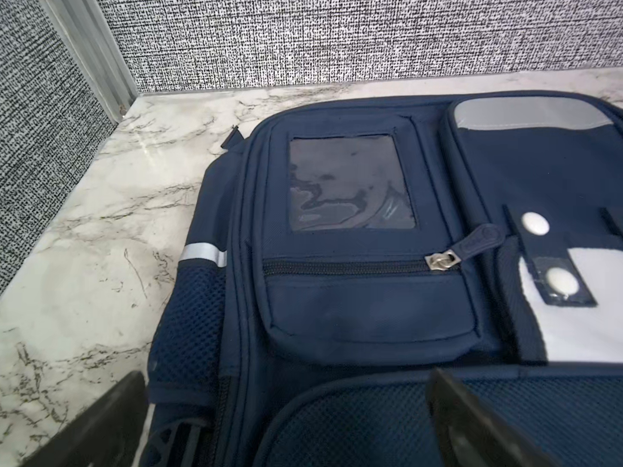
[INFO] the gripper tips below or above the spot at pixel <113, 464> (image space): above
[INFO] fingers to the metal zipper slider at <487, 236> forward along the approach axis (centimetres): 7
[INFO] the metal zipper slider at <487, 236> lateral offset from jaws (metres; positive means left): -0.11
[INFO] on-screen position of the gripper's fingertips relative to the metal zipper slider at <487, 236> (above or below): below
